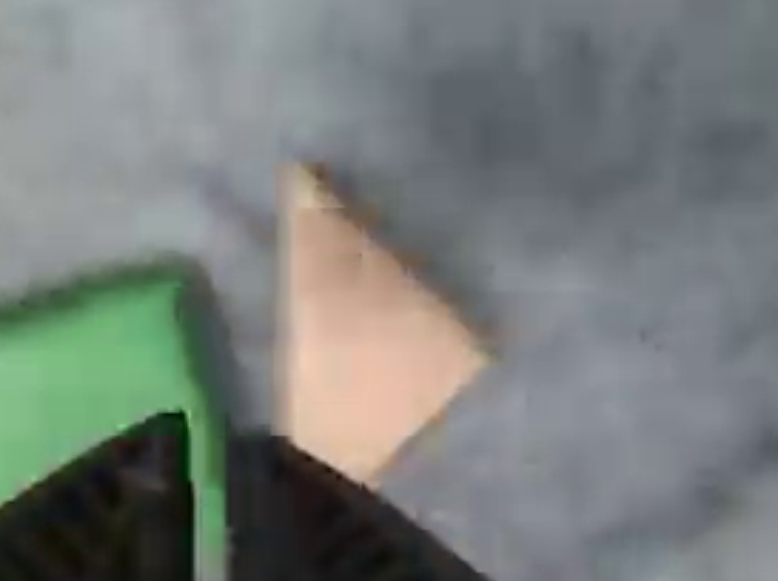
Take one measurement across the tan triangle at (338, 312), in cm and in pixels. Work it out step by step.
Real span ~ 2.1 cm
Edges: (274, 375), (397, 257)
Apparent span = sqrt((397 - 274)**2 + (375 - 257)**2) = 170 px
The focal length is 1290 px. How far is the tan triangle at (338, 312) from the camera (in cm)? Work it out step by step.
Distance from the camera = focal length * real span / apparent span = 1290 * 2.1 / 170 = 15.9 cm
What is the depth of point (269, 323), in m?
0.159
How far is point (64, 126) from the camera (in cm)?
15.0
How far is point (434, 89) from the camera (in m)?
0.149
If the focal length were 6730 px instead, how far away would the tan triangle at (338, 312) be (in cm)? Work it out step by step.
Distance from the camera = focal length * real span / apparent span = 6730 * 2.1 / 170 = 83.1 cm
